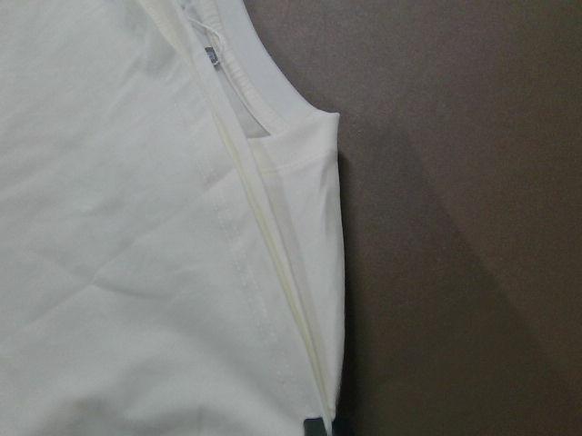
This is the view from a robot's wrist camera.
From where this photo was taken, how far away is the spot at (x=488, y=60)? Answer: 22.6 centimetres
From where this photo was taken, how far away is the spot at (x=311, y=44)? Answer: 24.9 centimetres
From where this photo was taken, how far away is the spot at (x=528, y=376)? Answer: 19.6 centimetres
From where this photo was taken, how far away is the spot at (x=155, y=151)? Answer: 25.3 centimetres
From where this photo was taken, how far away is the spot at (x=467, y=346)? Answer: 20.4 centimetres
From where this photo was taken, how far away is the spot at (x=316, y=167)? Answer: 22.9 centimetres
